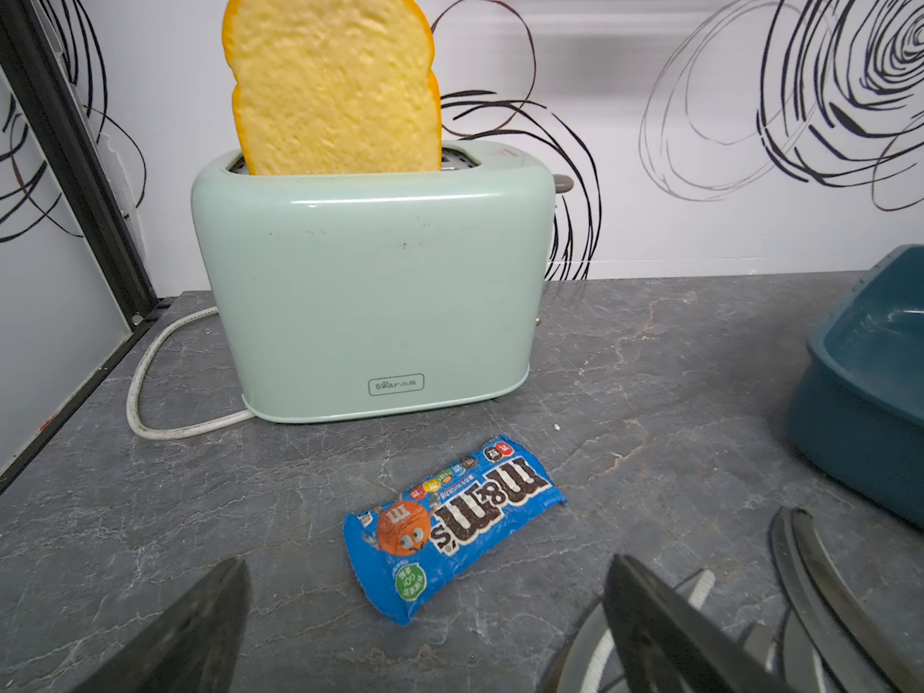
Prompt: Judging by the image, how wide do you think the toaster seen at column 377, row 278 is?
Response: 20.5 cm

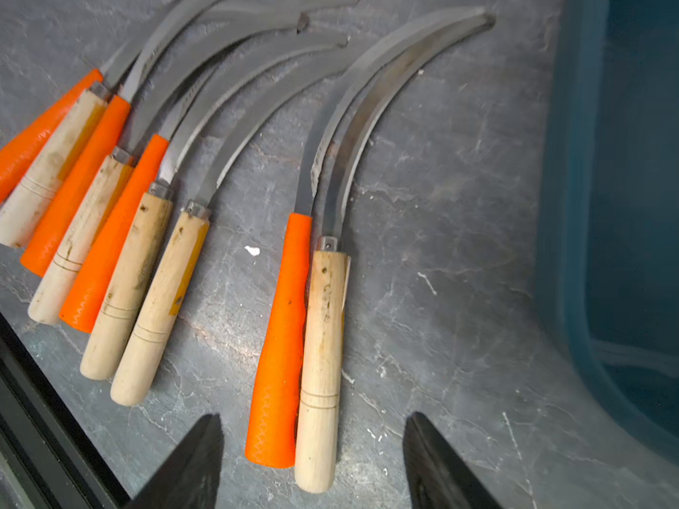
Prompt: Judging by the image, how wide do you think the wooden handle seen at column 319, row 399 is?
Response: 2.2 cm

